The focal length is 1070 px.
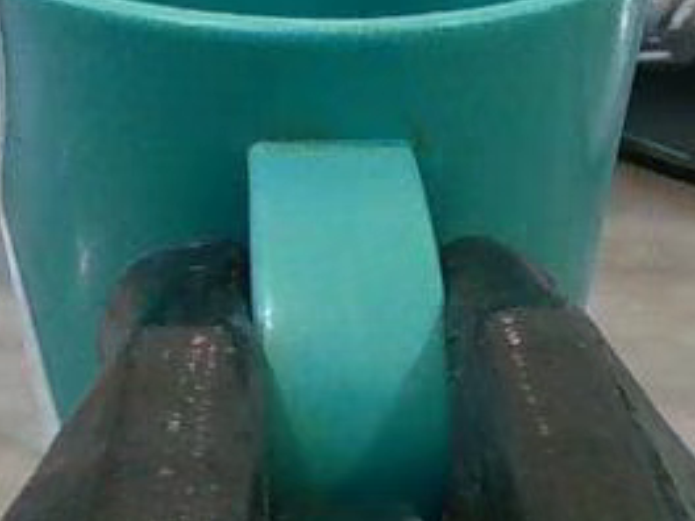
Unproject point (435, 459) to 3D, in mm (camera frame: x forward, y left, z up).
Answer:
(75, -6, -14)

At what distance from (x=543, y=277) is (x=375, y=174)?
1.7cm

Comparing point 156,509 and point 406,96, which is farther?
point 406,96

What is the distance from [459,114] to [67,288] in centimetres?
5.3

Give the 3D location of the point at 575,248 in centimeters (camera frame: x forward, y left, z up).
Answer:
(13.3, -2.8, 0.2)

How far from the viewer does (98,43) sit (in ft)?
0.320

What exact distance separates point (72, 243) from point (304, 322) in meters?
0.049

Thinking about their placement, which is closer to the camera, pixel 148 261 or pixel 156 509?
pixel 156 509

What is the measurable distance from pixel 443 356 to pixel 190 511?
0.079ft

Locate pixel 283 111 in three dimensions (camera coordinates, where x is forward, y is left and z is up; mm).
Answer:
(95, 6, 13)

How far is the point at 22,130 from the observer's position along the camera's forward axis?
115 millimetres

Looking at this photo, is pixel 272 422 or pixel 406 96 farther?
pixel 406 96

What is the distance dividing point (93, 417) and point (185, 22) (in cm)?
3.9

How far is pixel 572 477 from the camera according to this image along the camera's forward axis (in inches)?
2.48

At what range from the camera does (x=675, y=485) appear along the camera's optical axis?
0.064 meters

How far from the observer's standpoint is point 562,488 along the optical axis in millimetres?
63

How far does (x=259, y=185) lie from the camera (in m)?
0.090

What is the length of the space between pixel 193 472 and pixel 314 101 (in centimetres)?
4.2

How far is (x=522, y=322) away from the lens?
75 mm

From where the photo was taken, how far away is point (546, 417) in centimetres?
6.7

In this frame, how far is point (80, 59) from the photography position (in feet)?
0.329
